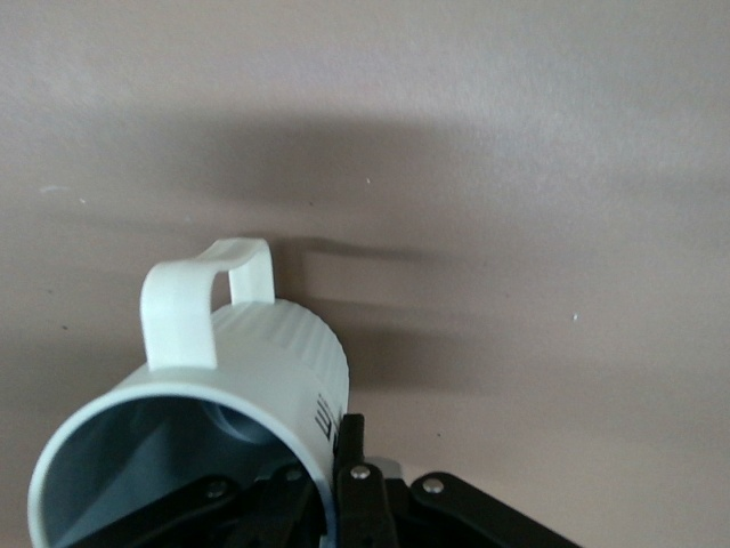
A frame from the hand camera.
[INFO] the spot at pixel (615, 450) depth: 21 cm
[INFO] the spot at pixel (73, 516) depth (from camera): 13 cm
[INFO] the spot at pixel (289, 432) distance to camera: 12 cm
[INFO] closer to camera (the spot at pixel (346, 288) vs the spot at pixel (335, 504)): the spot at pixel (335, 504)
